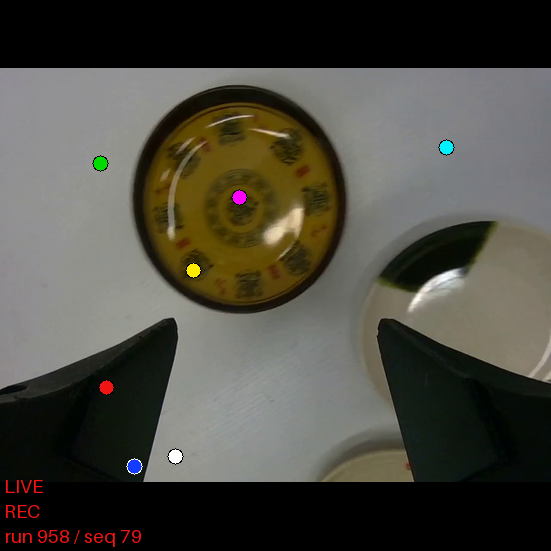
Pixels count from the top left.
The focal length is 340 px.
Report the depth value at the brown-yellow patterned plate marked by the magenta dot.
24.5 centimetres

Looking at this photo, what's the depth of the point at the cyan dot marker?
22.0 centimetres

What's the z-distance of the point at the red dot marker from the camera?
8.9 centimetres

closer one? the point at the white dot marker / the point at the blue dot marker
The point at the blue dot marker

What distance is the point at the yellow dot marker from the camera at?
25.7 centimetres

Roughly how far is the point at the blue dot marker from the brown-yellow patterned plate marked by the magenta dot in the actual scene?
18.2 centimetres

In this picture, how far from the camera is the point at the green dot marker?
26.2 centimetres

